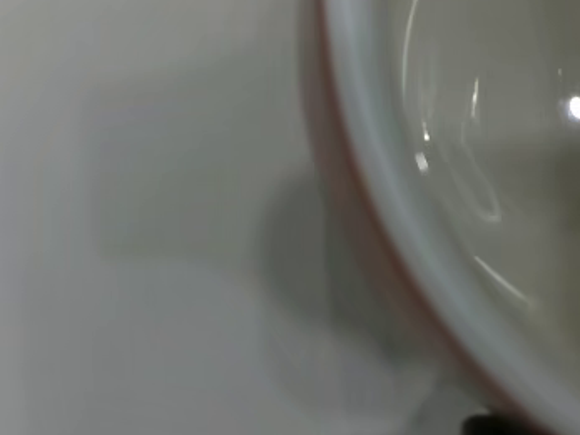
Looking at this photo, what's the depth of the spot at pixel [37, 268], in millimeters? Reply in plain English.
The spot at pixel [37, 268] is at a depth of 183 millimeters.
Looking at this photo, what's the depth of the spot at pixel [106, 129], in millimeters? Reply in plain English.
The spot at pixel [106, 129] is at a depth of 182 millimeters.
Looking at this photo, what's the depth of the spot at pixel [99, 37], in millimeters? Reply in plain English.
The spot at pixel [99, 37] is at a depth of 182 millimeters.
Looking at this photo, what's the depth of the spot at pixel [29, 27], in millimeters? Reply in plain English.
The spot at pixel [29, 27] is at a depth of 184 millimeters.
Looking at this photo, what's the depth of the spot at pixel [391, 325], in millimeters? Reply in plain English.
The spot at pixel [391, 325] is at a depth of 175 millimeters.
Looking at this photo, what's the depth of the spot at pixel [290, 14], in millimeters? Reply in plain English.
The spot at pixel [290, 14] is at a depth of 178 millimeters.
